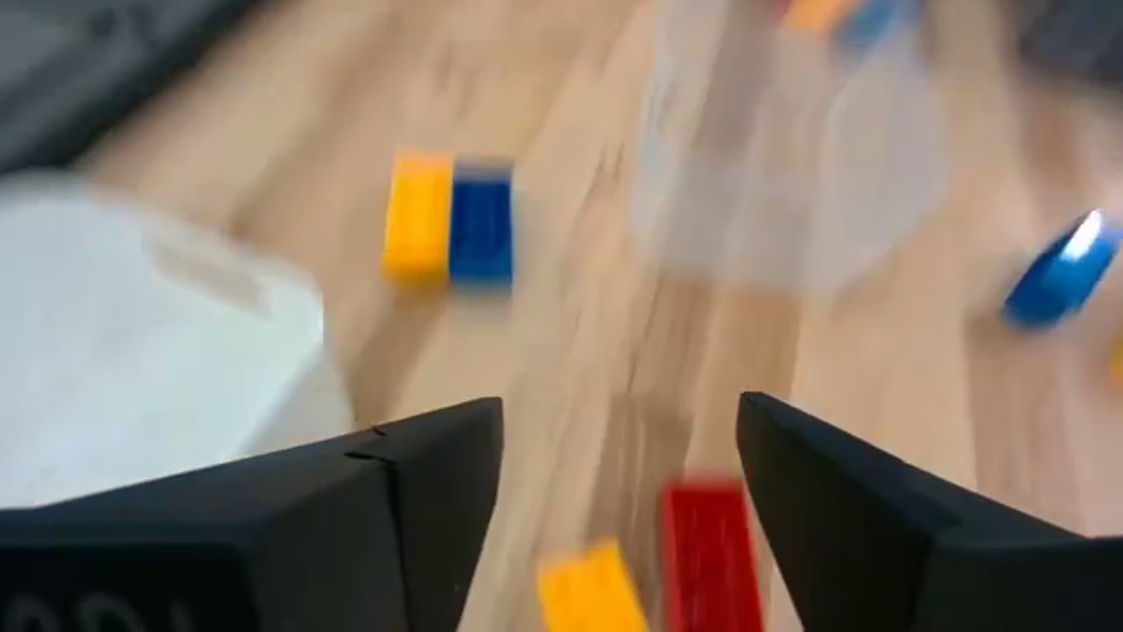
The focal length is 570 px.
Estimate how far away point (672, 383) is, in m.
0.278
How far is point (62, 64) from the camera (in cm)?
38.1
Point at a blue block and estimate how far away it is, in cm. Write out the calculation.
Location: (481, 239)
Endpoints: (451, 225), (511, 225)
Apparent size = 511 − 451 = 60 px
Physical size ≈ 3.0 cm
Depth = focal length × physical size ÷ apparent size = 570 × 3.0 ÷ 60 = 28.5 cm
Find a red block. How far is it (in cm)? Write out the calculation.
Location: (708, 541)
Endpoints: (664, 561), (752, 554)
Apparent size = √((752 − 664)² + (561 − 554)²) = 88 px
Physical size ≈ 3.5 cm
Depth = focal length × physical size ÷ apparent size = 570 × 3.5 ÷ 88 = 22.7 cm
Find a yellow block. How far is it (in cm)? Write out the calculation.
Location: (418, 211)
Endpoints: (387, 217), (450, 221)
Apparent size = √((450 − 387)² + (221 − 217)²) = 63 px
Physical size ≈ 3.3 cm
Depth = focal length × physical size ÷ apparent size = 570 × 3.3 ÷ 63 = 29.9 cm
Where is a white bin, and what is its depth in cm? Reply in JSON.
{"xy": [169, 376], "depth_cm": 25.5}
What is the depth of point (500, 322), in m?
0.288
